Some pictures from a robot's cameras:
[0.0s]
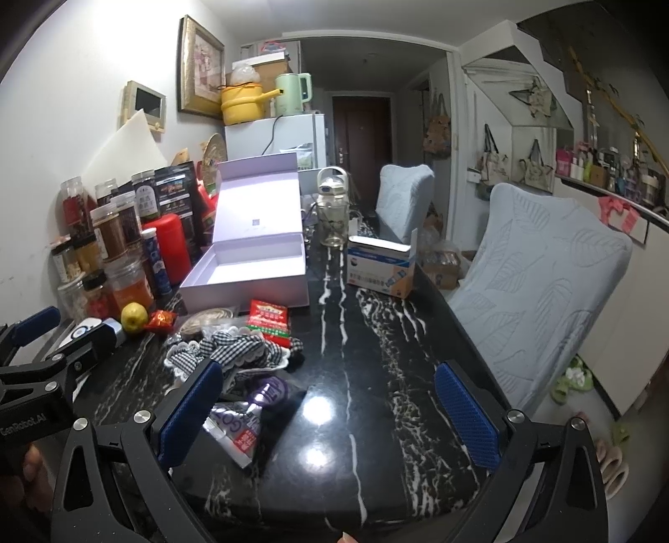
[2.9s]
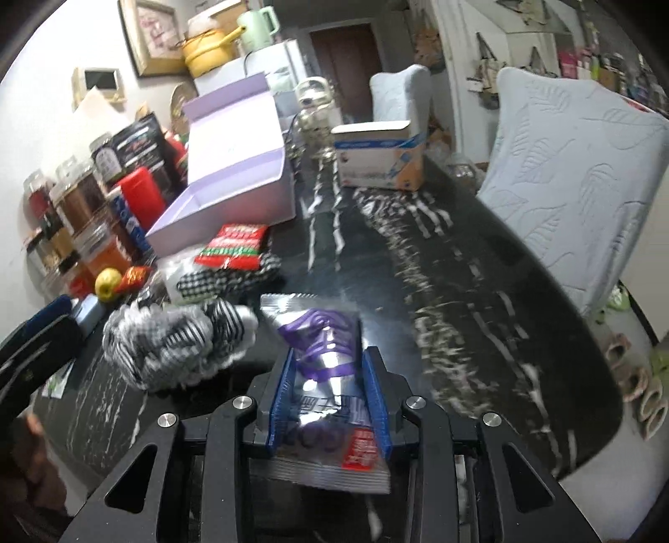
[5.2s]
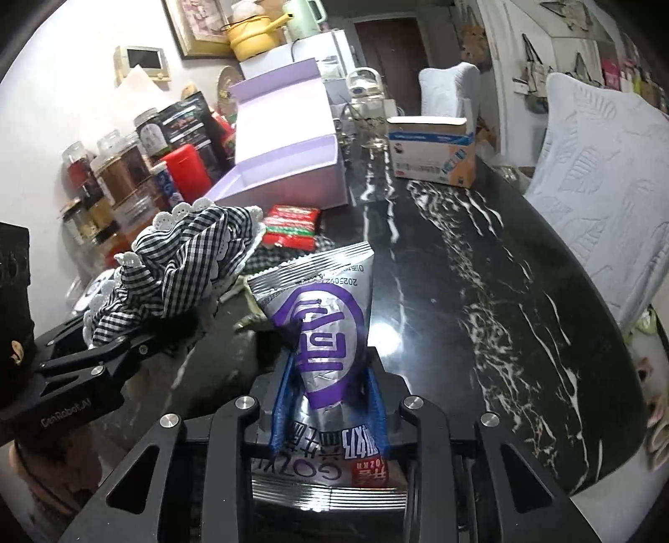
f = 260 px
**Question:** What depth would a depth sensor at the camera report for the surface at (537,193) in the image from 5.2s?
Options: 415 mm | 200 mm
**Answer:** 415 mm

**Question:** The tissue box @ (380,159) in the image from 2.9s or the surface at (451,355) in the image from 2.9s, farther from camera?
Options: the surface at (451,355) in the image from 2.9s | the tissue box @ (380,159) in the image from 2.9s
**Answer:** the tissue box @ (380,159) in the image from 2.9s

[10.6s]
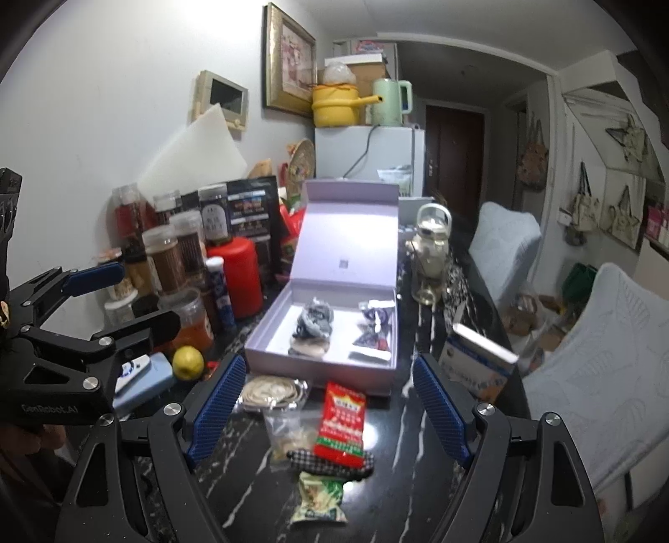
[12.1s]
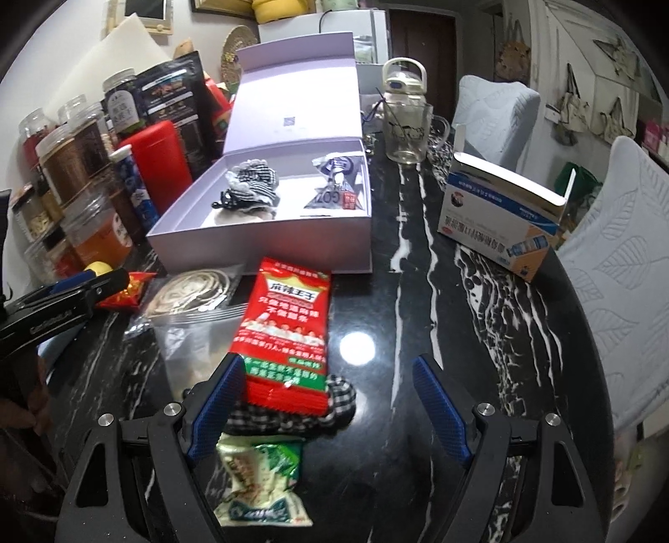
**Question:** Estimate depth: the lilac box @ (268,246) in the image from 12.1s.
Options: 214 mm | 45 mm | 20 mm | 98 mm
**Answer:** 214 mm

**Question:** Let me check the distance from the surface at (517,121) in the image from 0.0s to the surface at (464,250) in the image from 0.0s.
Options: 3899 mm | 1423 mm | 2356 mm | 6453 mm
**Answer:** 1423 mm

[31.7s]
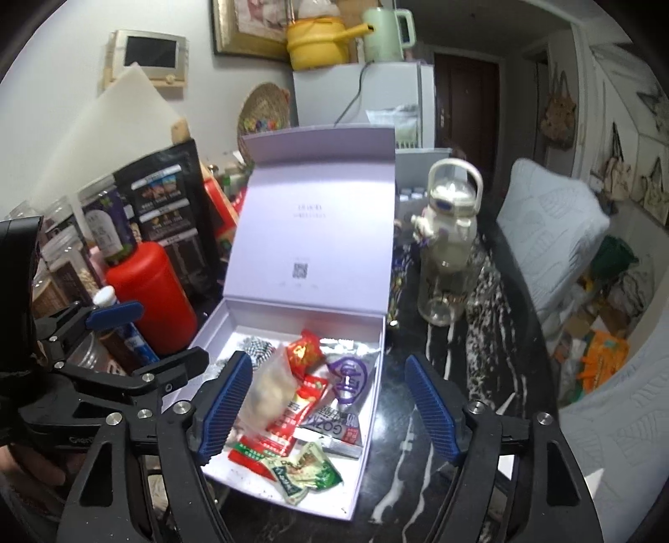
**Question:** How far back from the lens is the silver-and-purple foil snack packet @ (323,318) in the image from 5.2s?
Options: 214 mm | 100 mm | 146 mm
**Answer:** 100 mm

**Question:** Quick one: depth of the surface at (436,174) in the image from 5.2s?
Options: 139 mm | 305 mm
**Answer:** 305 mm

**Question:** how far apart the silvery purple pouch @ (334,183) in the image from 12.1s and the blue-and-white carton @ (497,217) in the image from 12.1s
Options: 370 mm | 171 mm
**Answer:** 171 mm

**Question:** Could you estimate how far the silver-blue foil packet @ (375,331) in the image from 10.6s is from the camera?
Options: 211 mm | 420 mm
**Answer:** 420 mm

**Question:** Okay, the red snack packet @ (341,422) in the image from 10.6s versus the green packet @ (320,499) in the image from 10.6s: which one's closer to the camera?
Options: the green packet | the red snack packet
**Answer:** the green packet

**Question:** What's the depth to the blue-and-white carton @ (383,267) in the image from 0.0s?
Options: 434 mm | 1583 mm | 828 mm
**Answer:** 434 mm

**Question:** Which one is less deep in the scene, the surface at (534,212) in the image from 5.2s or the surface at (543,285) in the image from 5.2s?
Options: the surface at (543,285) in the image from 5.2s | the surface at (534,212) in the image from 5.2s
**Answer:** the surface at (543,285) in the image from 5.2s

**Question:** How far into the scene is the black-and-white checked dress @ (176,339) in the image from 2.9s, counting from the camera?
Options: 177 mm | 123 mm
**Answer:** 123 mm

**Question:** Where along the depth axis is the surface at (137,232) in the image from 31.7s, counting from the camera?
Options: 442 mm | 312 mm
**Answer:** 312 mm

